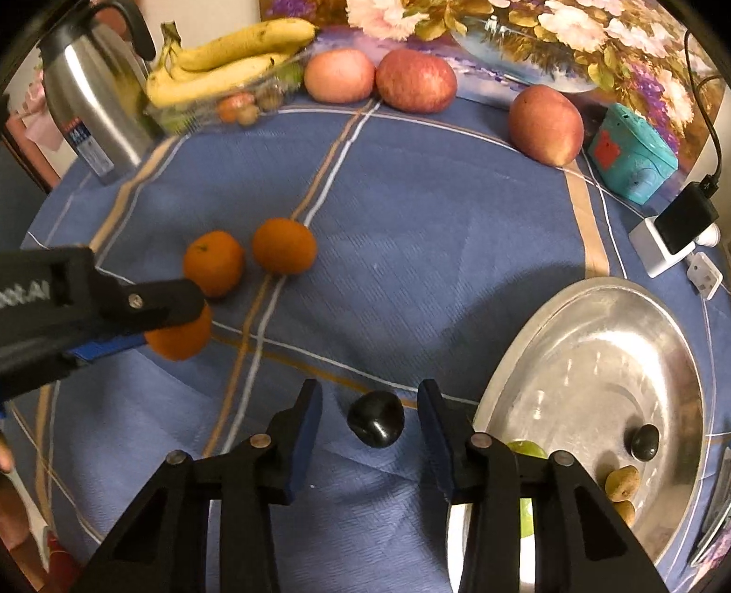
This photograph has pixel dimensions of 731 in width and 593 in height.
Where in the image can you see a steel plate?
[672, 329]

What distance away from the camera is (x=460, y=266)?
16.3 cm

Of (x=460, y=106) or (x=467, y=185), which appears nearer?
(x=467, y=185)

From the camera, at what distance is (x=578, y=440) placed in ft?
0.392

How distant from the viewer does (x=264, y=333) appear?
0.152m

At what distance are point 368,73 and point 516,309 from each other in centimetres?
25.0

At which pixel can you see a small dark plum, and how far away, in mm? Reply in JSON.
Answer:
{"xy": [376, 419], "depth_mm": 115}

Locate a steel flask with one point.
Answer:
(95,101)

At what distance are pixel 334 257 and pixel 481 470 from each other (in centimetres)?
13.7

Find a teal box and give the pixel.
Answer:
[632, 152]

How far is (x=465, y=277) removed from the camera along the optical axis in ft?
0.527

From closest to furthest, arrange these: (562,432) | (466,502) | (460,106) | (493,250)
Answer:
(466,502) → (562,432) → (493,250) → (460,106)

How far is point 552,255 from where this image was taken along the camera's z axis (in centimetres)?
16.3

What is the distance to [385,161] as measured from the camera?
0.202 metres

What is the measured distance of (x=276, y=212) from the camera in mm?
186

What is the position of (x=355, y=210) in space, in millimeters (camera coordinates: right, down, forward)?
(-7, -57, 183)

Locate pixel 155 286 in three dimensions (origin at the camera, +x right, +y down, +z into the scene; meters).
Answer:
(-0.080, -0.005, 0.088)

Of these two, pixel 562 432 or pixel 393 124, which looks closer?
pixel 562 432

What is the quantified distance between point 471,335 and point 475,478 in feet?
0.308

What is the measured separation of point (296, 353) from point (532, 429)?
13.7 centimetres

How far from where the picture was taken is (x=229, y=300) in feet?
0.526
